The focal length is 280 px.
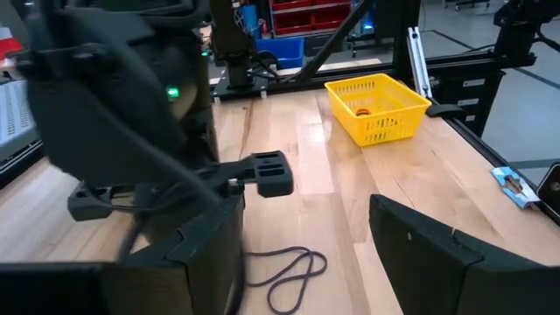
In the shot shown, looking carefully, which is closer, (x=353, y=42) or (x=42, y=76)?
(x=42, y=76)

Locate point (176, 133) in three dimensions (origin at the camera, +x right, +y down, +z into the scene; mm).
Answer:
(-51, -13, 135)

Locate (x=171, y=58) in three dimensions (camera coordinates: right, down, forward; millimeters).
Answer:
(-62, -57, 157)

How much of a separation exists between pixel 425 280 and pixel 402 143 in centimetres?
37.7

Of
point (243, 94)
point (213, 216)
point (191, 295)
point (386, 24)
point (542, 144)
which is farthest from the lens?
point (386, 24)

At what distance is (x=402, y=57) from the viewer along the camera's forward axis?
0.597 metres

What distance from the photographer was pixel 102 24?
0.127m

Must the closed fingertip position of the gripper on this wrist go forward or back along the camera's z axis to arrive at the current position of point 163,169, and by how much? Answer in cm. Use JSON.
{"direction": "forward", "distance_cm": 2.6}

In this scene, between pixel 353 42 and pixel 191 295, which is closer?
pixel 191 295

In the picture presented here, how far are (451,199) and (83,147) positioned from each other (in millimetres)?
337

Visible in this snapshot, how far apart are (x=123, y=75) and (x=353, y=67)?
24.68 inches

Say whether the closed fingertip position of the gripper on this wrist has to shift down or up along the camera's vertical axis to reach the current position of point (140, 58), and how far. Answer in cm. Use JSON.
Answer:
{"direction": "up", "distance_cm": 6.6}

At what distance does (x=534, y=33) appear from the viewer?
580mm

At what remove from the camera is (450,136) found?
418 millimetres

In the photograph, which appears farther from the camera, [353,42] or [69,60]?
[353,42]

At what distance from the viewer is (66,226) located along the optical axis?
357mm

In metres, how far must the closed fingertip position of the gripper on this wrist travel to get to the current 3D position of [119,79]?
0.096

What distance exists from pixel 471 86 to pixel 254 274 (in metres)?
0.631

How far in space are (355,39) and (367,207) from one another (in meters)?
3.629

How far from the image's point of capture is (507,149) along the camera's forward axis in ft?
5.547

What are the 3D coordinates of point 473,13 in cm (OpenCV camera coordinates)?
(279.6, -214.0, 409.0)

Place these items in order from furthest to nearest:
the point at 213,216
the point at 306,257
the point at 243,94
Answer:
the point at 243,94
the point at 306,257
the point at 213,216

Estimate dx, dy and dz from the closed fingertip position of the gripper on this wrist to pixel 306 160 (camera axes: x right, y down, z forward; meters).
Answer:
(0.025, -0.018, 0.302)

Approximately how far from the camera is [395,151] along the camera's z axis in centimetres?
40.3

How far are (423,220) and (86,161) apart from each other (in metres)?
0.142

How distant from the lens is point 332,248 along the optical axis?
10.94 inches

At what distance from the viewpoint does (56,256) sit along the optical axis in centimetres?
31.4
